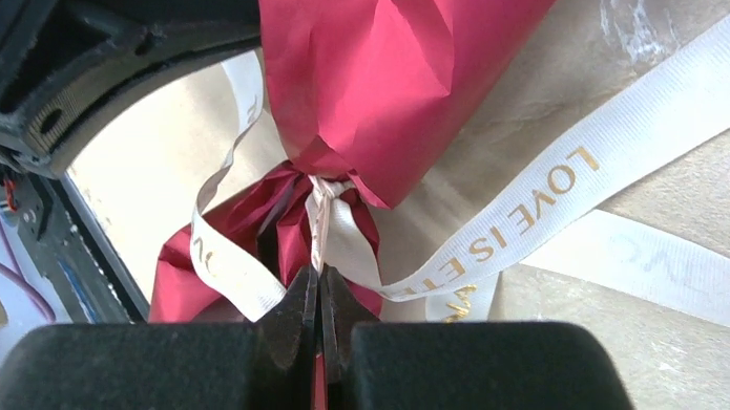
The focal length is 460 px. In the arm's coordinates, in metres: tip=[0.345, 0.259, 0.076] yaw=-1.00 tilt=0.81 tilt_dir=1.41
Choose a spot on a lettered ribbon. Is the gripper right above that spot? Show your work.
Lettered ribbon: at (696, 94)
Going straight down, the gripper lands at: (376, 241)
Gap right in the image: about 0.089 m
Gap up in the image: about 0.058 m
Image right, in the arm's axes = (cos(yaw), sin(yaw)) = (cos(-1.00), sin(-1.00)) = (0.540, -0.841)
Image up, in the arm's axes = (-sin(yaw), cos(yaw)) = (0.841, 0.540)
Move = gap right * image right + gap up * image up = 0.089 * (0.540, -0.841) + 0.058 * (0.841, 0.540) = (0.097, -0.044) m
New position = tip + move = (0.345, 0.259) + (0.097, -0.044) = (0.442, 0.215) m
Distance to move = sqrt(0.097^2 + (-0.044)^2) = 0.107 m
Lined up (within 0.02 m)? 0.107 >= 0.02, so no
